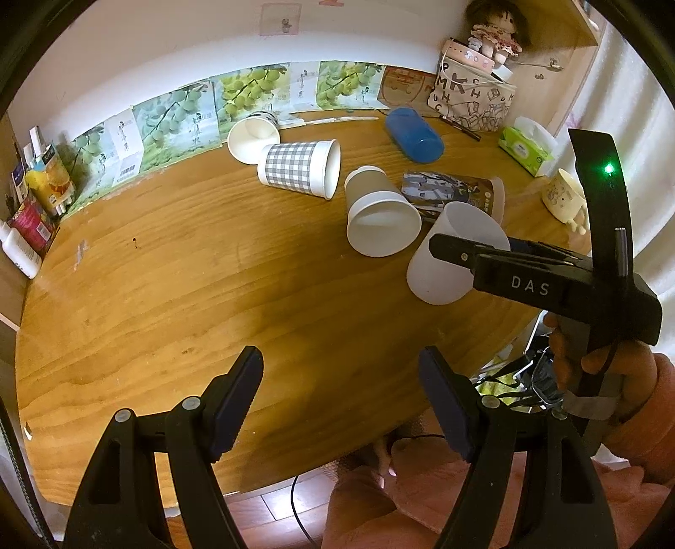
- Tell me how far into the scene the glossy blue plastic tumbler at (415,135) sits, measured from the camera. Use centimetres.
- Estimated at 33.0 centimetres.
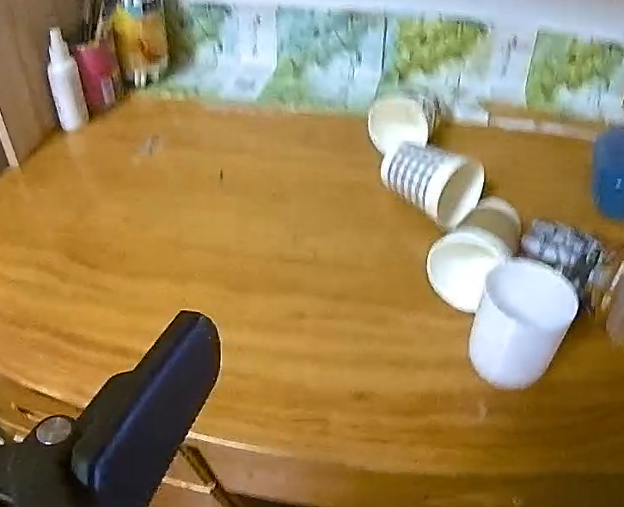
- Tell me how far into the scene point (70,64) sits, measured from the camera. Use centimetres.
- Estimated at 58.5 centimetres.
